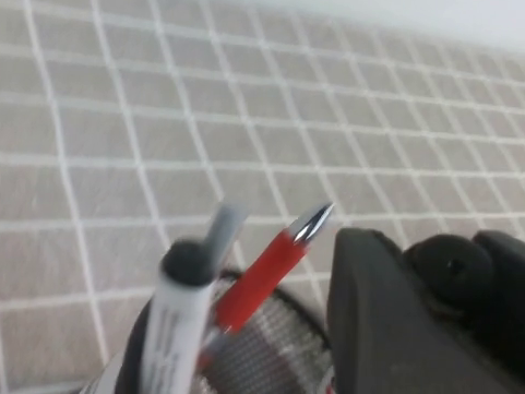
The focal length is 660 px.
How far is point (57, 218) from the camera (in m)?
0.34
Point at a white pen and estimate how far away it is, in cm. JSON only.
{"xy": [174, 330], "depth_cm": 18.6}
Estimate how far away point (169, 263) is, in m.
0.18
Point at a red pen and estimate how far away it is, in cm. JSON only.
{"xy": [269, 266], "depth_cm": 23.0}
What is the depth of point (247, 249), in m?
0.39
